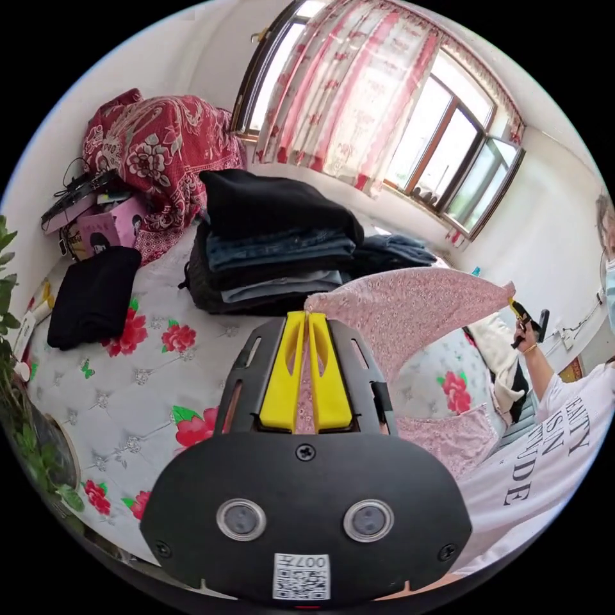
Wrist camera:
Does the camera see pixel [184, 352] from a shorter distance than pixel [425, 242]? yes
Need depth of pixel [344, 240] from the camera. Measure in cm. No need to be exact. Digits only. 39
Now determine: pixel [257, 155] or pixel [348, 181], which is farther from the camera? pixel [348, 181]
